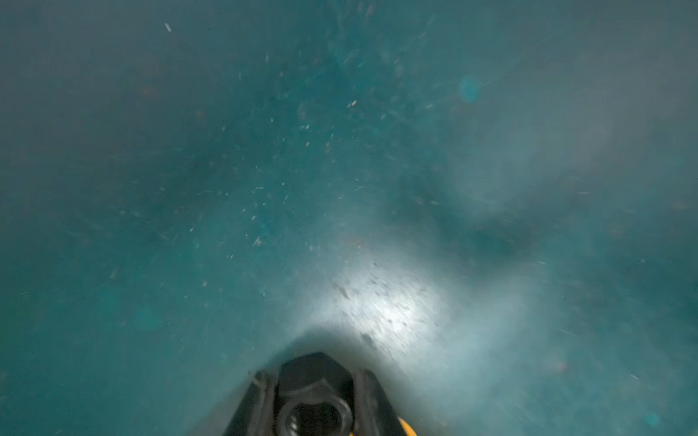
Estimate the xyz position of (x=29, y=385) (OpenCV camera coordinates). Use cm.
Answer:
(-19.8, 9.7, 16.1)

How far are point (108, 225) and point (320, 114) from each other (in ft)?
0.445

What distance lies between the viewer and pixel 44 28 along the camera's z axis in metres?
0.134

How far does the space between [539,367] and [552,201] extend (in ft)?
0.373

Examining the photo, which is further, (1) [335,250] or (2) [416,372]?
(2) [416,372]

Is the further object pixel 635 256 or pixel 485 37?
pixel 635 256

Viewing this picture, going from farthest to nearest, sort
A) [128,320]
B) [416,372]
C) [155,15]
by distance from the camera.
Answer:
[416,372], [128,320], [155,15]

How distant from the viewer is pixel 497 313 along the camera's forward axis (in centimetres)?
21.6

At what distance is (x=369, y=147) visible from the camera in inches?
7.03

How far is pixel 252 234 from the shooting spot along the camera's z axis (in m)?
0.173

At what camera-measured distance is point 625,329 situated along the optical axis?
23.8 cm

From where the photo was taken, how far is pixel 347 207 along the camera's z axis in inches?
7.16

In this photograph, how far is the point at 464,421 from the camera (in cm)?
22.7

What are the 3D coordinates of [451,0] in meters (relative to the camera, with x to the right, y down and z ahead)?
(0.056, -0.114, 0.174)

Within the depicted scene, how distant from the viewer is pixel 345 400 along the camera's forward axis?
0.087m

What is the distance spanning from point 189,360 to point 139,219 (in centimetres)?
8.9

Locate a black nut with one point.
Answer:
(314, 406)

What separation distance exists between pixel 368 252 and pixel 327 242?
2.7 centimetres
